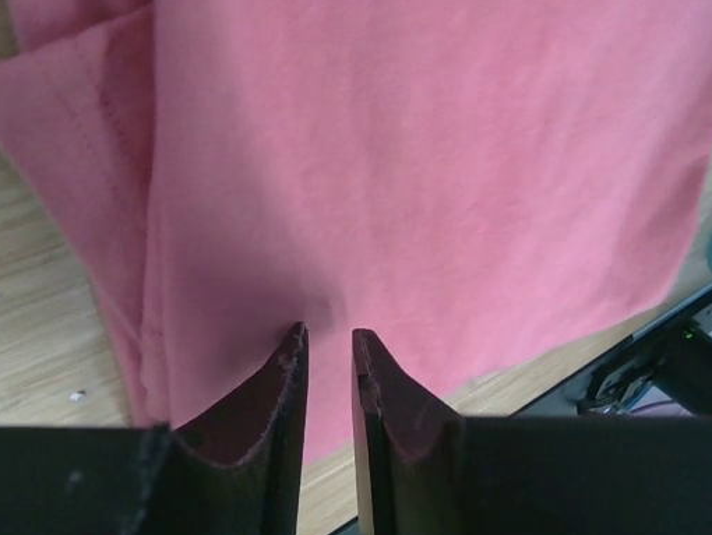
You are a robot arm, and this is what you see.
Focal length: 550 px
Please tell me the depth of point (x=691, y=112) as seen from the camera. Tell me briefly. Approximately 24.5 cm.
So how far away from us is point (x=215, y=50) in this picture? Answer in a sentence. It's about 10.5 cm away.
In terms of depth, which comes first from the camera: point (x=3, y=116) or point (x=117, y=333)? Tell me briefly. Closer: point (x=3, y=116)
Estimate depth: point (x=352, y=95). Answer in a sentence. The camera is 13.3 cm from point (x=352, y=95).
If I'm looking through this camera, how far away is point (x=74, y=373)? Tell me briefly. About 14.8 cm from the camera.
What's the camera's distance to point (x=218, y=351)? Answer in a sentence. I'd say 14.8 cm.
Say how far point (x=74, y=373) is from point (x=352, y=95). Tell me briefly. About 10.5 cm.
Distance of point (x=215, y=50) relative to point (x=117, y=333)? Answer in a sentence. It's about 7.8 cm.
